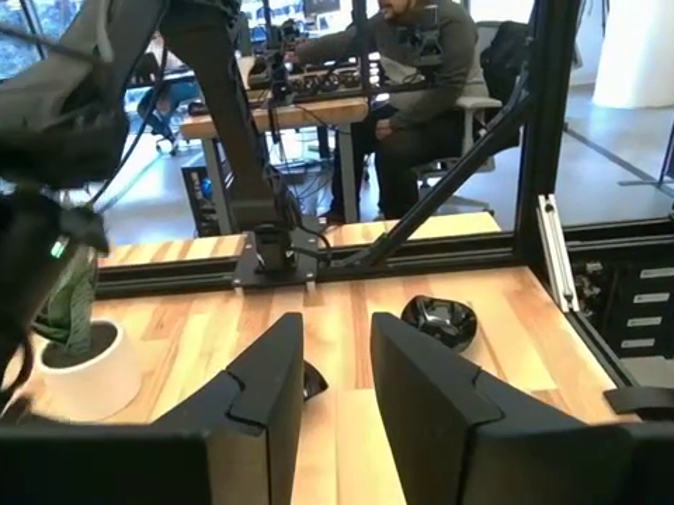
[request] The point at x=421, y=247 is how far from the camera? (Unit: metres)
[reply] 0.714 m
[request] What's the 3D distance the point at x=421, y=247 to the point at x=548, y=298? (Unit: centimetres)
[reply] 19.0 cm
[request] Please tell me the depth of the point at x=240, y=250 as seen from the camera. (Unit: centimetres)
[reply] 79.9 cm
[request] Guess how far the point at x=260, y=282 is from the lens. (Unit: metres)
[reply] 0.660 m
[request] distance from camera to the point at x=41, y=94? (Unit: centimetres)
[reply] 24.3 cm
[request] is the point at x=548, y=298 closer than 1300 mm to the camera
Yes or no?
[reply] Yes
